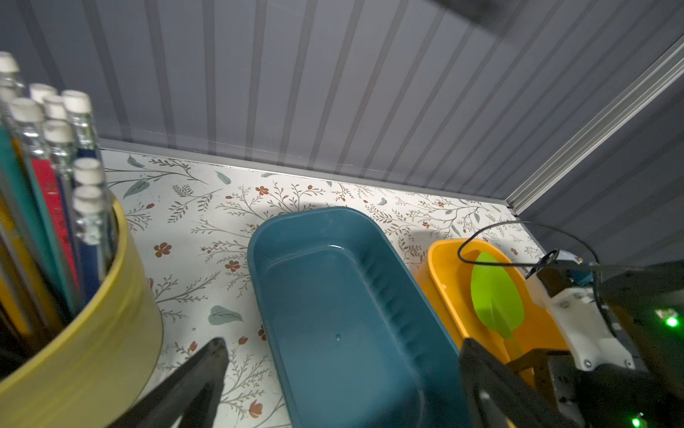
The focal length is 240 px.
- Whether the yellow box near <82, 381> is to the gripper's right.
A: Yes
B: No
- B
- Teleop question: on the wrist feed, do I drive up or down to aim at the yellow box near <82, 381>?
A: down
B: up
- A
